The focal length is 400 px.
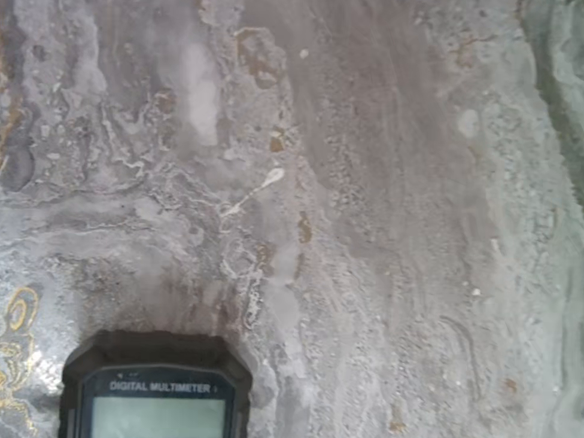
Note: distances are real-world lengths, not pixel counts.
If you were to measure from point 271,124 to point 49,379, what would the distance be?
12.6cm

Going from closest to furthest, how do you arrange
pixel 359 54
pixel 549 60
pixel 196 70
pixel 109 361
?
pixel 109 361
pixel 196 70
pixel 359 54
pixel 549 60

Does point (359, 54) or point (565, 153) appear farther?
point (565, 153)

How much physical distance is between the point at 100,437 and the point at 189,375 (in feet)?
0.113

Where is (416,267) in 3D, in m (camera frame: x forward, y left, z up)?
(0.185, -0.052, -0.021)

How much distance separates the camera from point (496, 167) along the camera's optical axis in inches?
7.58

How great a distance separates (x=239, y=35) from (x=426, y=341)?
145 mm

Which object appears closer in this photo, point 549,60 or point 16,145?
point 16,145

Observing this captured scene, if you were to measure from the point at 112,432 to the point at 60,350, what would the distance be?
1.57 inches

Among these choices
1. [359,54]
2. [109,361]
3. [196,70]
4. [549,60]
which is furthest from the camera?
[549,60]

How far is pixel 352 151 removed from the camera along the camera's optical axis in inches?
6.69

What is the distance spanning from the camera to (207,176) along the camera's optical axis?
151 millimetres

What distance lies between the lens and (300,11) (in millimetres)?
158

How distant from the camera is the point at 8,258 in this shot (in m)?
0.130

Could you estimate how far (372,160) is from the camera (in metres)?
0.173

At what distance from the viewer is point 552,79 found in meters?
0.197

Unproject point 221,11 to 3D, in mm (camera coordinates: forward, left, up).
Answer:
(149, 27, 69)

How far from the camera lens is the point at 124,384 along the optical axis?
121 millimetres

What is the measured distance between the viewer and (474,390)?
0.660 feet

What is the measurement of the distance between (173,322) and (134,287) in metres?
0.020

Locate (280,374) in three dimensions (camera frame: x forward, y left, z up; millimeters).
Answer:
(169, 6, -63)

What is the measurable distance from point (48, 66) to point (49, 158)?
0.029 metres

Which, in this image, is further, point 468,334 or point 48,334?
point 468,334
